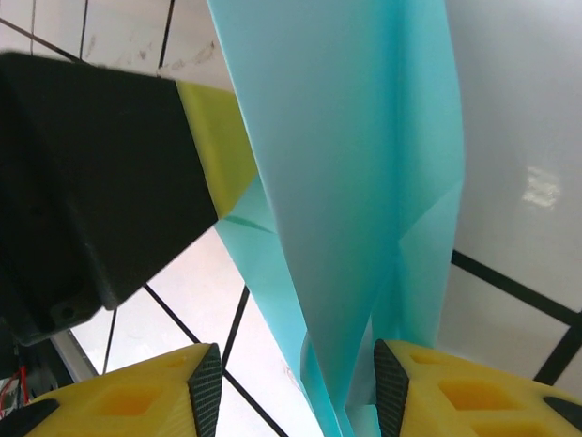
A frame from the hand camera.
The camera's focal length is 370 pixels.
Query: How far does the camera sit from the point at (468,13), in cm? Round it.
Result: About 10 cm.
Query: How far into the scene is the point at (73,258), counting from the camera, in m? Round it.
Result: About 0.08 m.
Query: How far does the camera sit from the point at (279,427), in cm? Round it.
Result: About 15 cm.
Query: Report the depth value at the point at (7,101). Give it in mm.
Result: About 70 mm.
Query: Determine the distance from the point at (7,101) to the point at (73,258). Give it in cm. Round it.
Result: About 3 cm.
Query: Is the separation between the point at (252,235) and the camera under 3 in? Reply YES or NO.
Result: NO.
